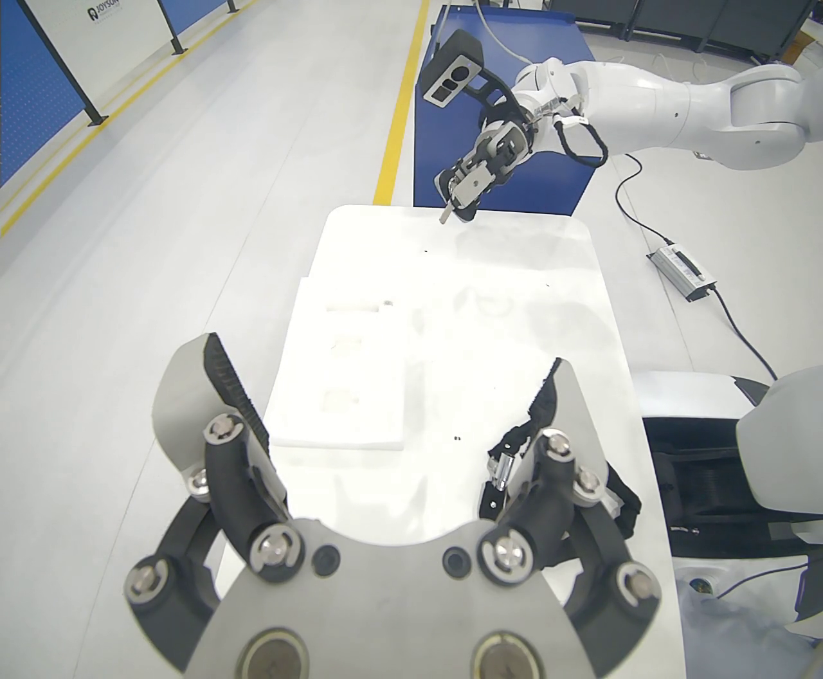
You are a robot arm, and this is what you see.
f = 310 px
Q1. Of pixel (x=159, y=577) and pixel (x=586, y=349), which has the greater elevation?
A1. Pixel (x=159, y=577)

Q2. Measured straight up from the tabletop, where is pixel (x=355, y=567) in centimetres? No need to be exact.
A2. 41 centimeters

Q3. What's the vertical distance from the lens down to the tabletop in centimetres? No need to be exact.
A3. 48 centimeters

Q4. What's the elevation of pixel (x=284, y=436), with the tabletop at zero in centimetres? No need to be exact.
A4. 4 centimeters

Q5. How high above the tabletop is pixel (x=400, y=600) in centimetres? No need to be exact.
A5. 41 centimeters

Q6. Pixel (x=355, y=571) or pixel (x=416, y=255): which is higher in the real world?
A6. Pixel (x=355, y=571)

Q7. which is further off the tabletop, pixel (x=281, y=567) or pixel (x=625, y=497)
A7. Pixel (x=281, y=567)

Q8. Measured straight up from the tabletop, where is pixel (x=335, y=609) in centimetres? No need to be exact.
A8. 41 centimeters

